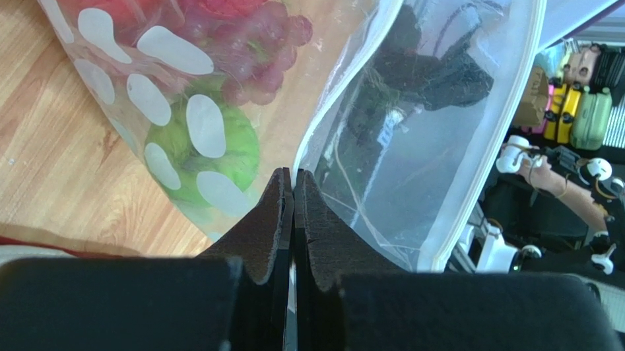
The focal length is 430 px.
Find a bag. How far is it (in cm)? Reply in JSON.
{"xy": [591, 124], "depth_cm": 366.3}
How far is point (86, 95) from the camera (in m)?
0.283
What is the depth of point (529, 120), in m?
3.603
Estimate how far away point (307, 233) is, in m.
0.090
